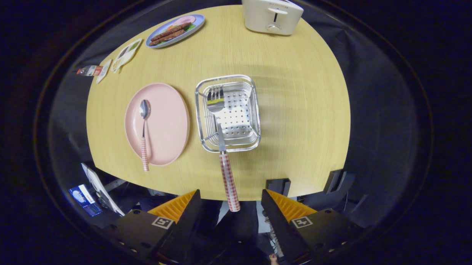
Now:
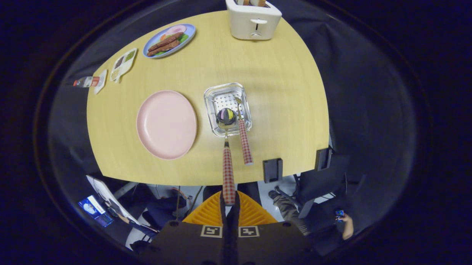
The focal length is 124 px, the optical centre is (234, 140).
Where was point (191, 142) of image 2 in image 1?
[180, 149]
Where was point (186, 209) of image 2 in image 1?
hidden
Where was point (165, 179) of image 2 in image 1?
[153, 185]
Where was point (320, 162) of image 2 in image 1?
[331, 184]
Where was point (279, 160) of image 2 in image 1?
[287, 181]
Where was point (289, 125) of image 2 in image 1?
[304, 140]
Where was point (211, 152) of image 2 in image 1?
[204, 163]
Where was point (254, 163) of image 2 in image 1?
[256, 181]
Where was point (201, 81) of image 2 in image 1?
[202, 75]
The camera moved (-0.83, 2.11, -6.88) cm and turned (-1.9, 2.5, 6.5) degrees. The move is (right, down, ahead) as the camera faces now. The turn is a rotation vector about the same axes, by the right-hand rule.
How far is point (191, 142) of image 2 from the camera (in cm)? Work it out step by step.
In image 1: (180, 149)
Lens distortion: small
With the camera's turn undone = (180, 149) rotated by (1.9, -2.5, -6.5) degrees = (175, 151)
Shift in x = 175 − 191 = -16 px
Pixels from centre = 175 − 234 = -59 px
Depth = (focal length × move right − pixels from centre × move ahead) ÷ shift = (124 × (-0.83) − (-59) × (-6.88)) ÷ (-16) = (-102.92 − 405.92) ÷ (-16) = -508.84 ÷ (-16) = 31.8 cm
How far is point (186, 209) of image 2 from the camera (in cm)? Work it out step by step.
In image 1: hidden, so can't triangulate
Estimated depth ≈ 134.6 cm
